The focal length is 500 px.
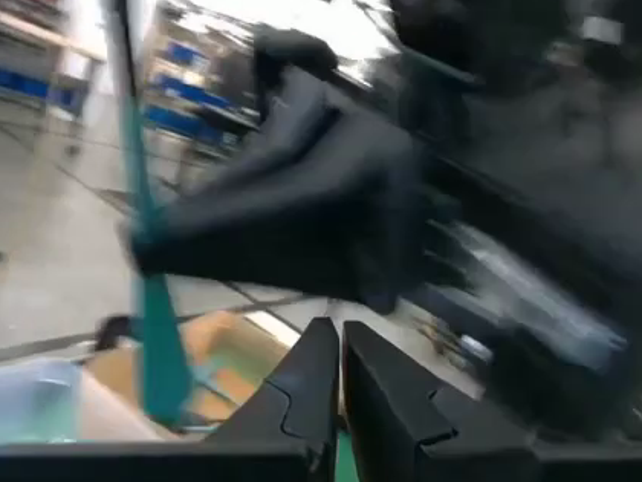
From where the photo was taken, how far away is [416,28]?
14.1 cm

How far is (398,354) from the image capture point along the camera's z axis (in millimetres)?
86

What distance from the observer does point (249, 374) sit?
1.989 feet

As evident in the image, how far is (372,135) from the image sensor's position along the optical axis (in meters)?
0.134

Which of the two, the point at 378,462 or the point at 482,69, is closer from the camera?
the point at 378,462

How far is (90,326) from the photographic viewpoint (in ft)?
7.044

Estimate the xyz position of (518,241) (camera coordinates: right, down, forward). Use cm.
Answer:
(4.8, 0.0, 12.4)

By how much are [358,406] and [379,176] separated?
0.218ft

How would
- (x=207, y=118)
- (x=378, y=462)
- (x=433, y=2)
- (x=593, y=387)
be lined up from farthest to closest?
(x=207, y=118)
(x=433, y=2)
(x=593, y=387)
(x=378, y=462)

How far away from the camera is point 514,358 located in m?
0.127

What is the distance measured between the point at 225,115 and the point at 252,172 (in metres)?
4.691

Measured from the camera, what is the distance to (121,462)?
33 mm

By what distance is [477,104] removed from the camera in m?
0.141

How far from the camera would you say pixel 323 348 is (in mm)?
89

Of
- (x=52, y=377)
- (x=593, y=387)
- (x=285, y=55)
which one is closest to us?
(x=593, y=387)

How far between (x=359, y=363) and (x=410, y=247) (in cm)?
5.7

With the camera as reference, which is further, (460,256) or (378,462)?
(460,256)

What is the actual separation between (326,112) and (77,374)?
0.334 meters

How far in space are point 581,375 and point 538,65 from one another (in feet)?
0.264

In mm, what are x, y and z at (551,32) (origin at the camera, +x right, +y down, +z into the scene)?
(58, -53, 130)

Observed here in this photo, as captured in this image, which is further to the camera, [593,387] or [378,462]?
[593,387]

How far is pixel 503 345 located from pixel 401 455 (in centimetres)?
7.4

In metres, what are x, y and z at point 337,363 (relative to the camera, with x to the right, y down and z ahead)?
(0.003, 0.020, 0.083)
